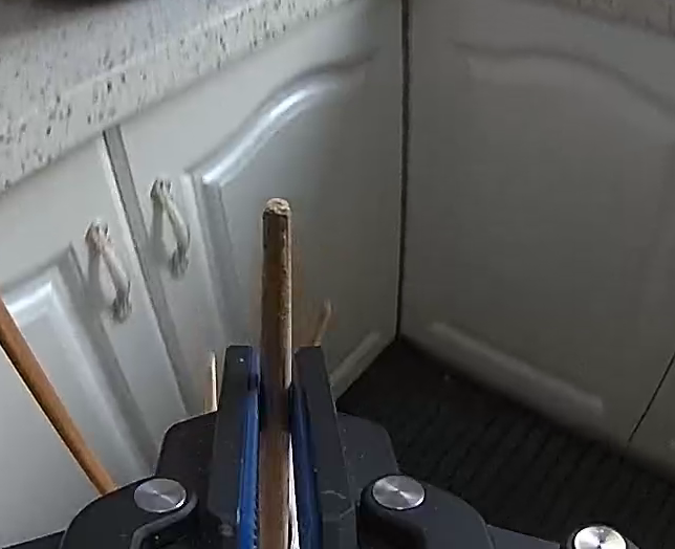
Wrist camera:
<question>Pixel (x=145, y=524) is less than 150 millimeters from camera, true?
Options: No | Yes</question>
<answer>Yes</answer>
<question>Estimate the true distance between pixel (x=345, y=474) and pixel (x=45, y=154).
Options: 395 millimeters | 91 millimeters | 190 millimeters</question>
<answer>395 millimeters</answer>
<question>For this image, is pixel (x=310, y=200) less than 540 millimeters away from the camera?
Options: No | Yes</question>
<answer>No</answer>
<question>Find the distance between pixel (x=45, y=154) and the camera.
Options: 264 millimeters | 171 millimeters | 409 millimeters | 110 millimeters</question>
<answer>409 millimeters</answer>
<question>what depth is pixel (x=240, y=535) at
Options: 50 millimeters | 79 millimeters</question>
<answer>79 millimeters</answer>
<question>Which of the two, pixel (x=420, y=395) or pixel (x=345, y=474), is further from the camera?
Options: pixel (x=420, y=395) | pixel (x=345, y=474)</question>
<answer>pixel (x=420, y=395)</answer>
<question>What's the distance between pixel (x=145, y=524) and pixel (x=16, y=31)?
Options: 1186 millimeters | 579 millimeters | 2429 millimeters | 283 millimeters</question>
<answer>579 millimeters</answer>
